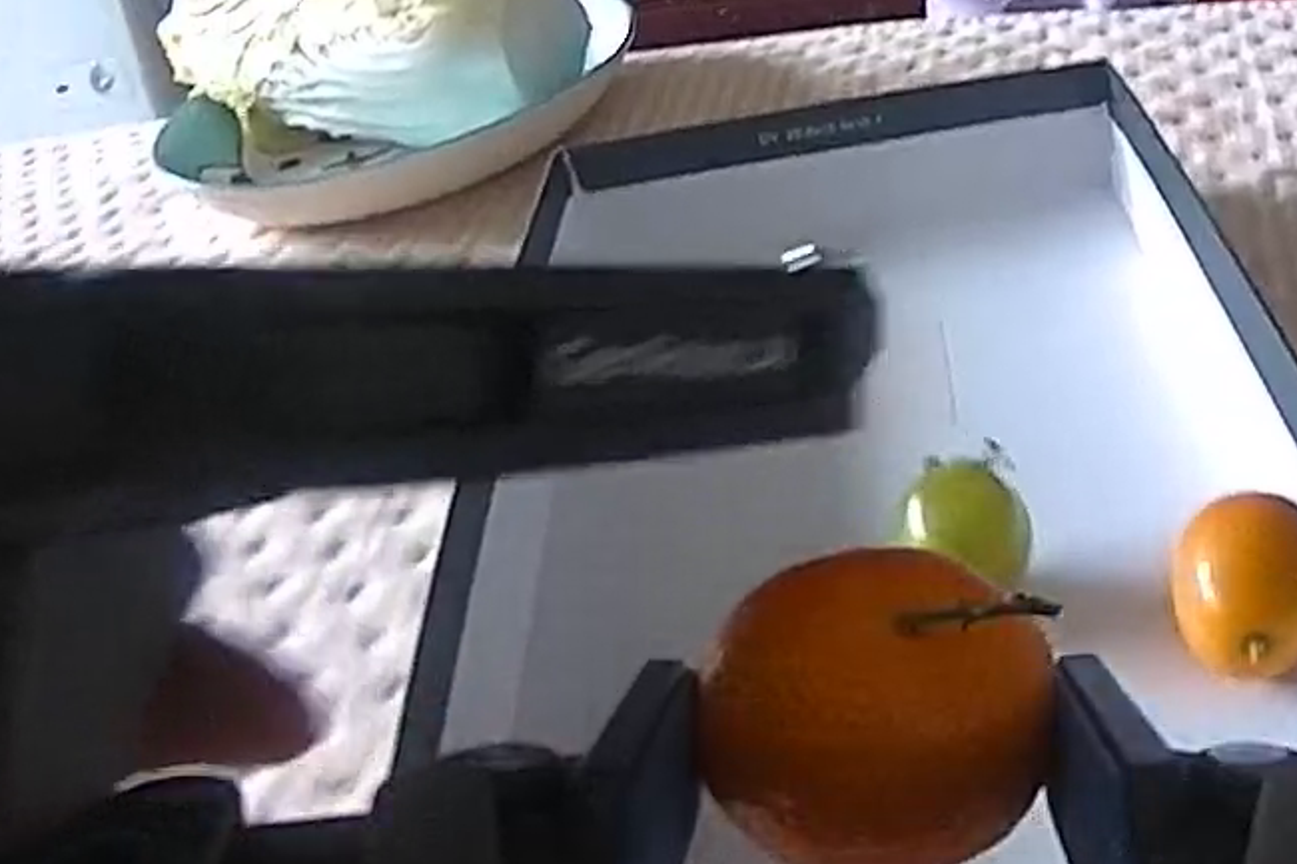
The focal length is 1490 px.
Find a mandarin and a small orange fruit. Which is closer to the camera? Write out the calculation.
Mandarin: at (876, 717), depth: about 12.4 cm
Small orange fruit: at (1256, 581), depth: about 25.8 cm
Comparison: 12.4 < 25.8
Answer: mandarin
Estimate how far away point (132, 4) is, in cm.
179.7
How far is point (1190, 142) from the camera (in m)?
0.486
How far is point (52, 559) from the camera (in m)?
0.139
